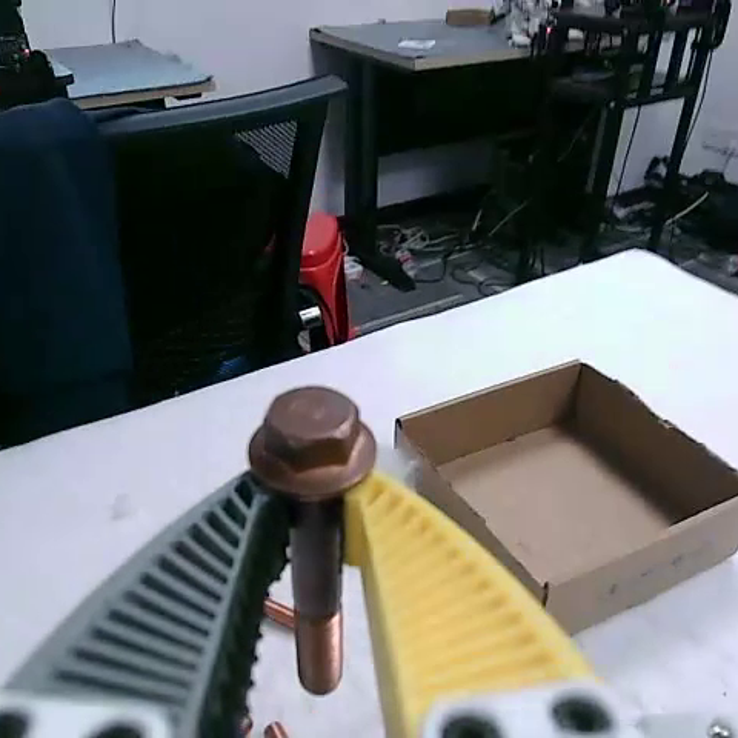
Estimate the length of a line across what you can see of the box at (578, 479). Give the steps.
Actual span: about 15.7 cm
Endpoints: (483, 391), (686, 579)
Apparent span = sqrt((686 - 483)^2 + (579 - 391)^2) = 277 px
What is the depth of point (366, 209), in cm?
223.6
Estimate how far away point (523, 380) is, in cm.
46.2
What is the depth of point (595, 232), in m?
2.28
